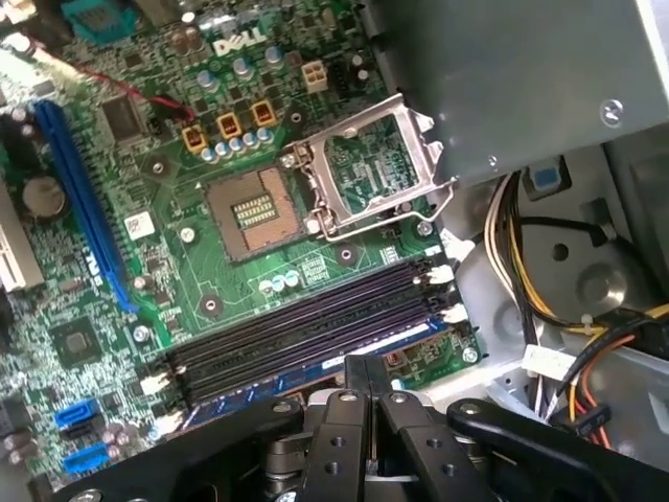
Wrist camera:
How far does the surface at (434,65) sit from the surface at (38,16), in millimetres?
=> 175 millimetres
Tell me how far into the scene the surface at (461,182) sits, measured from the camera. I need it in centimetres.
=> 18.5 centimetres
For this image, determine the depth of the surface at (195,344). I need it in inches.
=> 8.2 inches
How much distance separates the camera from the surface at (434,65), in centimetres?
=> 16.8 centimetres
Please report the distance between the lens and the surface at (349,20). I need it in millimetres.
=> 208 millimetres
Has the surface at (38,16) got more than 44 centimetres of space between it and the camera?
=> no
